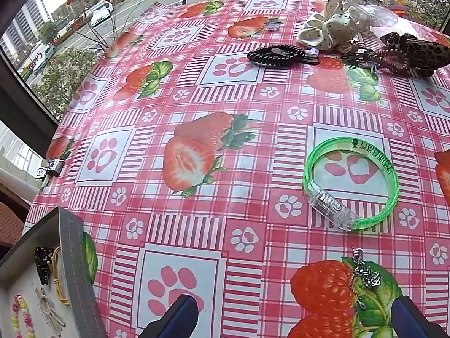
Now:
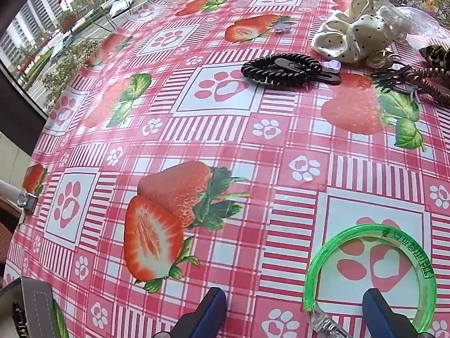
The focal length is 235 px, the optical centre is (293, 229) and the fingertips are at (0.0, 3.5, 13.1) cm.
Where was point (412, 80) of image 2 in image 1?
[372, 59]
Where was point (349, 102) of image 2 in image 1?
[325, 75]
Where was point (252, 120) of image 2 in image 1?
[259, 87]
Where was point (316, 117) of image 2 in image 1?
[303, 84]
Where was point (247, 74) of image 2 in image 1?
[251, 59]
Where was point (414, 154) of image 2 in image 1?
[373, 104]
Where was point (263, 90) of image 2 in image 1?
[264, 69]
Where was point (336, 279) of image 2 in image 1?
[325, 175]
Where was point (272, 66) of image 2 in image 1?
[269, 53]
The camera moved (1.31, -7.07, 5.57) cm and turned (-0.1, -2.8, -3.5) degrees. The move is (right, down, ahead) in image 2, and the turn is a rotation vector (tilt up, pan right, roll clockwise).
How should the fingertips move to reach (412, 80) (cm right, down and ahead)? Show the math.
In image 1: (372, 59)
Lens distortion: too large to triangulate
Depth ≈ 16.5 cm
Right of the camera ≈ 10.9 cm
Down from the camera ≈ -13.8 cm
From the fingertips = (right, down, depth) - fingertips = (10.9, -13.8, 16.5) - (0.0, 3.5, 13.1) = (10.9, -17.3, 3.4) cm
Would closing now pinch that exact spot? no
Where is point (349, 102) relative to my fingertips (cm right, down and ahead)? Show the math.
In image 1: (325, 75)
Lens distortion: too large to triangulate
Depth ≈ 16.5 cm
Right of the camera ≈ 4.4 cm
Down from the camera ≈ -10.1 cm
From the fingertips = (right, down, depth) - fingertips = (4.4, -10.1, 16.5) - (0.0, 3.5, 13.1) = (4.4, -13.6, 3.4) cm
Would closing now pinch that exact spot? no
